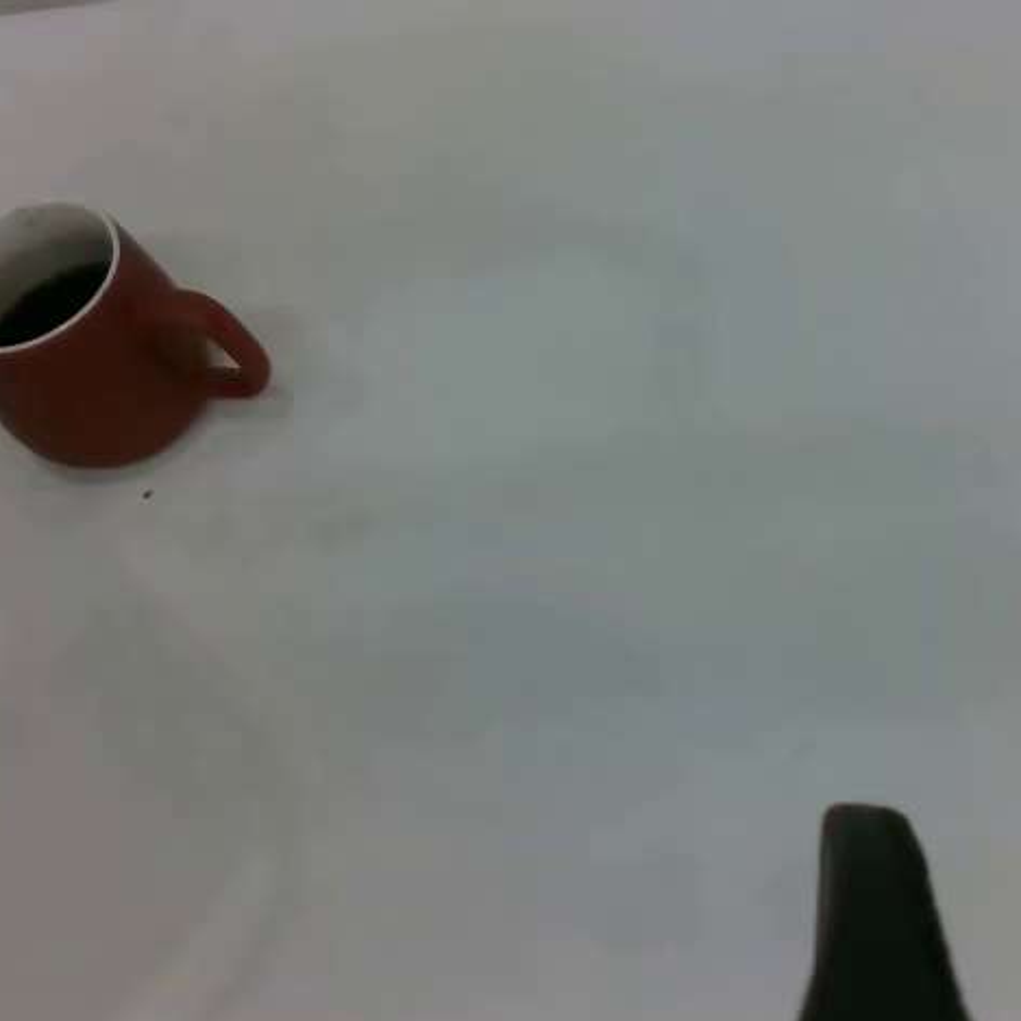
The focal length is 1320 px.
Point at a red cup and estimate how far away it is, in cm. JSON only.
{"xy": [66, 351], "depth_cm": 54.4}
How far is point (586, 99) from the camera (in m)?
0.682
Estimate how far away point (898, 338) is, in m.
0.588
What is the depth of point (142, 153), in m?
0.696
